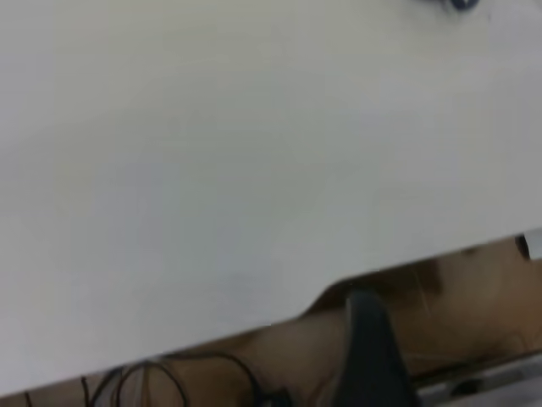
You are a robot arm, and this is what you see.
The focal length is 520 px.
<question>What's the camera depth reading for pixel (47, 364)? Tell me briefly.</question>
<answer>From the viewpoint of this photo, pixel (47, 364) is 0.488 m away.</answer>
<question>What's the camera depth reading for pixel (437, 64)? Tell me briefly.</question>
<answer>From the viewpoint of this photo, pixel (437, 64) is 0.571 m away.</answer>
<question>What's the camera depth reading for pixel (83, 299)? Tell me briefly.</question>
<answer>From the viewpoint of this photo, pixel (83, 299) is 0.502 m away.</answer>
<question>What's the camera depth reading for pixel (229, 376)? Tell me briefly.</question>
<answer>From the viewpoint of this photo, pixel (229, 376) is 1.337 m away.</answer>
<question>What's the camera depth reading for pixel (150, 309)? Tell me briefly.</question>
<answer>From the viewpoint of this photo, pixel (150, 309) is 0.501 m away.</answer>
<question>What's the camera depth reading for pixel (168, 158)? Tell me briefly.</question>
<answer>From the viewpoint of this photo, pixel (168, 158) is 0.538 m away.</answer>
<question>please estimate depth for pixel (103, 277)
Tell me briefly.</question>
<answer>The camera is separated from pixel (103, 277) by 0.507 m.</answer>
